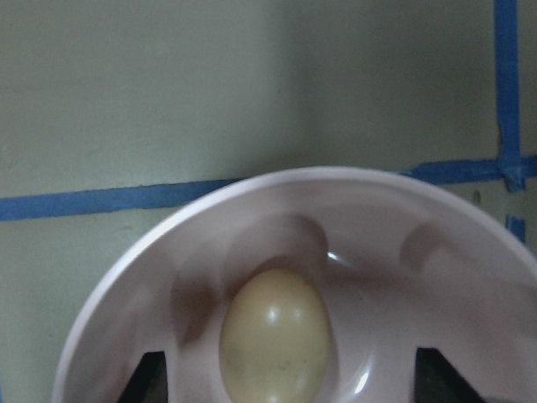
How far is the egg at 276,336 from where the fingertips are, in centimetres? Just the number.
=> 2.1
